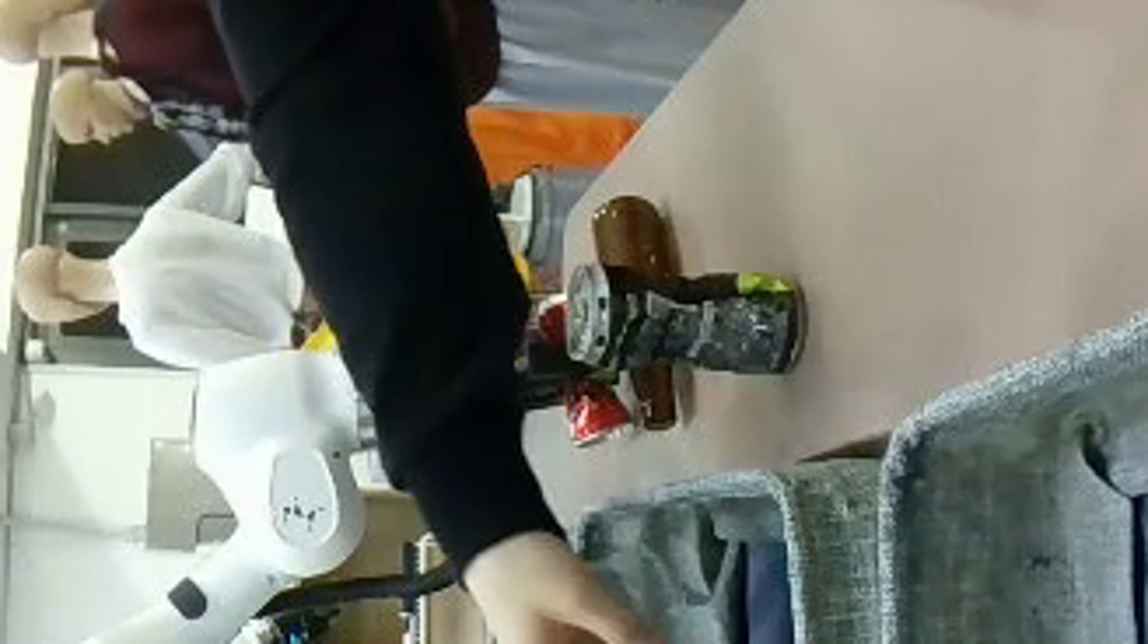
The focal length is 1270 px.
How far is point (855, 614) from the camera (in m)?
0.498
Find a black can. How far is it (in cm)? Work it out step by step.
Position in the image: (740, 320)
Edges: (567, 316), (802, 322)
Size in the image = sqrt((802 - 567)^2 + (322 - 316)^2) = 235 px
True size: about 13.4 cm
Depth = focal length * true size / size in the image = 1270 * 13.4 / 235 = 72.4 cm
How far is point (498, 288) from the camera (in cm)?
69.3
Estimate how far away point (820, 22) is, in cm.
67.3
